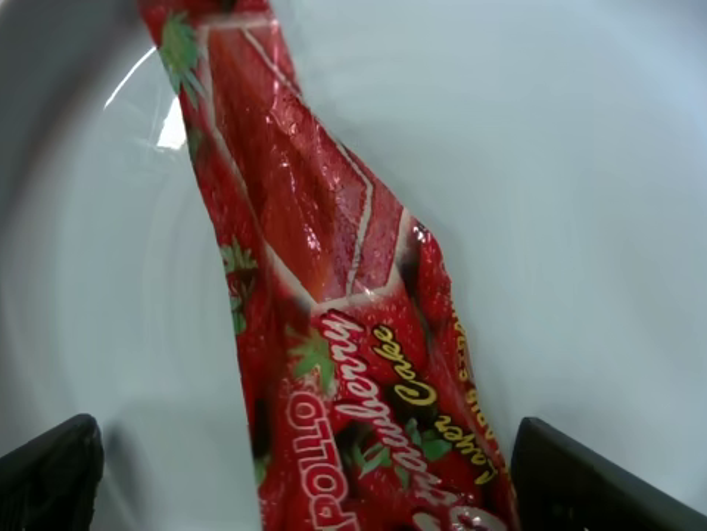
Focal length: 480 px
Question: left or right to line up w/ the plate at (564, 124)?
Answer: Right

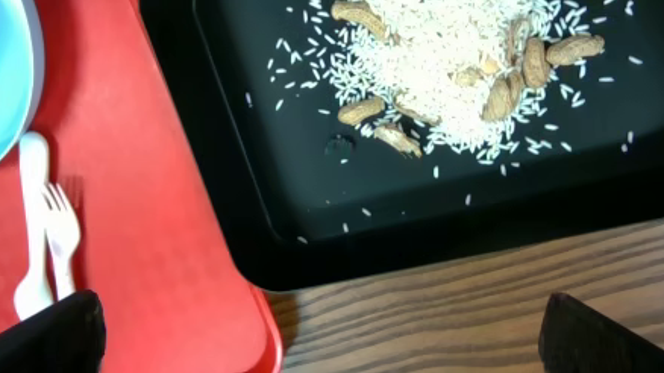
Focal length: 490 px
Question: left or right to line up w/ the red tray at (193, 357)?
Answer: Left

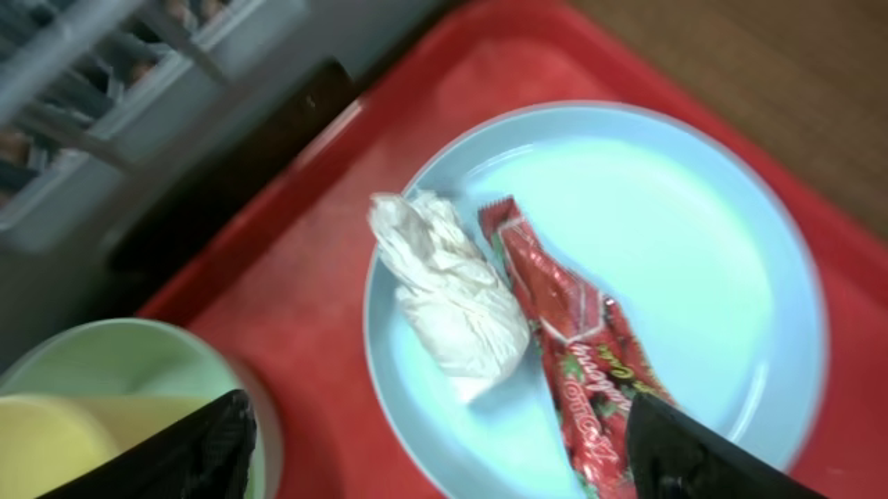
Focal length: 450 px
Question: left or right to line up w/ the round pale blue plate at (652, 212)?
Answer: Right

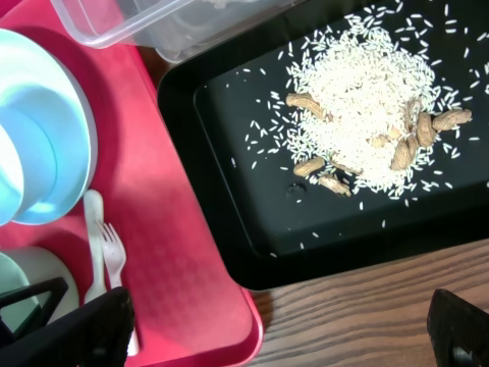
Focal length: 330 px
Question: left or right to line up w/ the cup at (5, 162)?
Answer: Left

